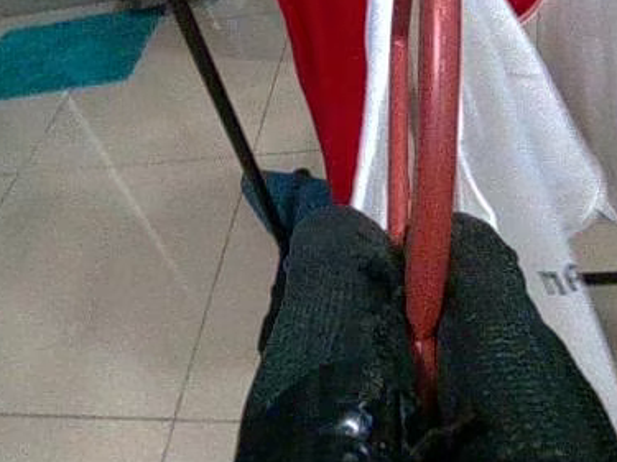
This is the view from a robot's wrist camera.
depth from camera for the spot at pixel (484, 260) 7.4 centimetres.
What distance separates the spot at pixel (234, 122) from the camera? 88.9 centimetres.
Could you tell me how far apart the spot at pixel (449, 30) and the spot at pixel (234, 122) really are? 83.7 centimetres.
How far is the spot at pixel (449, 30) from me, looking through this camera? 6.9 centimetres.
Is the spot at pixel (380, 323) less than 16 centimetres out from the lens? Yes.
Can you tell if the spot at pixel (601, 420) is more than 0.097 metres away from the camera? No.
